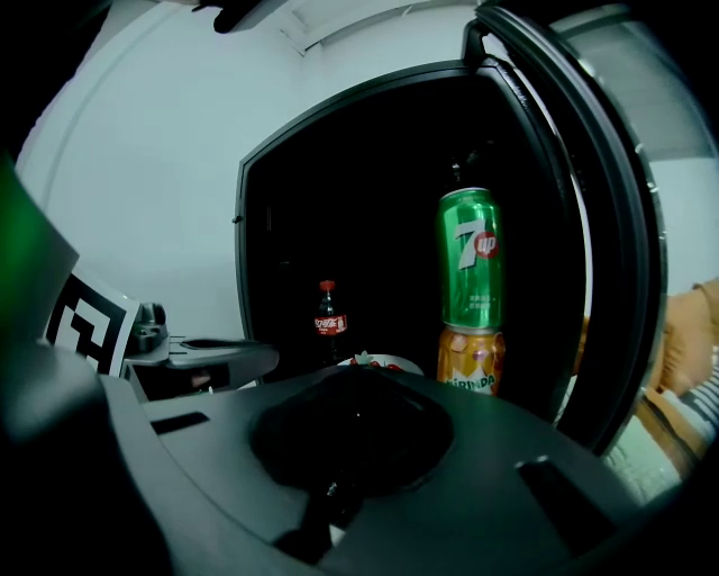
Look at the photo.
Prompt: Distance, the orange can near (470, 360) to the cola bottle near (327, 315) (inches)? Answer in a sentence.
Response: Measured point to point, the orange can near (470, 360) and the cola bottle near (327, 315) are 8.8 in apart.

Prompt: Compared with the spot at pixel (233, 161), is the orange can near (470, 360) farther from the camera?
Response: nope

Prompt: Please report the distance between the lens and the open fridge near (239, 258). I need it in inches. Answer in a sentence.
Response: Along the camera's viewing axis, the open fridge near (239, 258) is 8.0 in out.

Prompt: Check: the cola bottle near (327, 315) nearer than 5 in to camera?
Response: nope

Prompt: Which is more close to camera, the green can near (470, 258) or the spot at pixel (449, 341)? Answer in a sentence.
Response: When the green can near (470, 258) and the spot at pixel (449, 341) are compared by distance to the camera, the closer is the green can near (470, 258).

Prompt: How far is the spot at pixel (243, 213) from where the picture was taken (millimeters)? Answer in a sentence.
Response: In camera coordinates, the spot at pixel (243, 213) has a depth of 198 mm.

